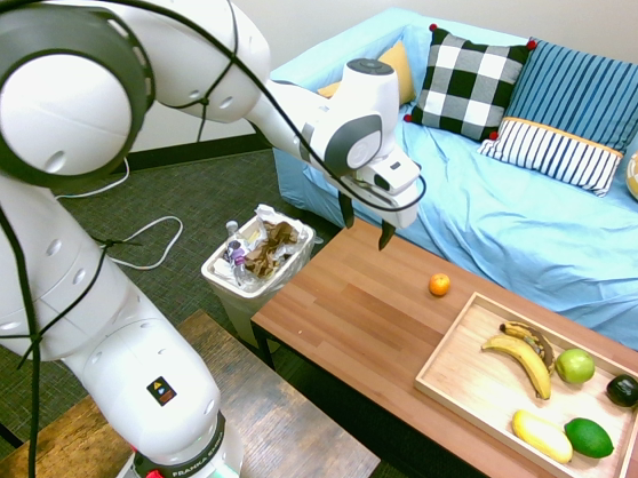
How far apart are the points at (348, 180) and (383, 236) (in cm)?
12.4
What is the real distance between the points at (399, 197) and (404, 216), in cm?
4.0
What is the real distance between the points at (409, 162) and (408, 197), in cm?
5.5
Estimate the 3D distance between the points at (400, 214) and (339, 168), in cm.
17.3
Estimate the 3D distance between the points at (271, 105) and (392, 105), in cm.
26.2
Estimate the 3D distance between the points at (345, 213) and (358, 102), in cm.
30.5
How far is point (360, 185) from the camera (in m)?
0.80
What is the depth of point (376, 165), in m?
0.73
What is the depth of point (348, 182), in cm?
82.4
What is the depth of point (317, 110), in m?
0.63
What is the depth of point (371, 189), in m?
0.79
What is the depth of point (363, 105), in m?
0.63
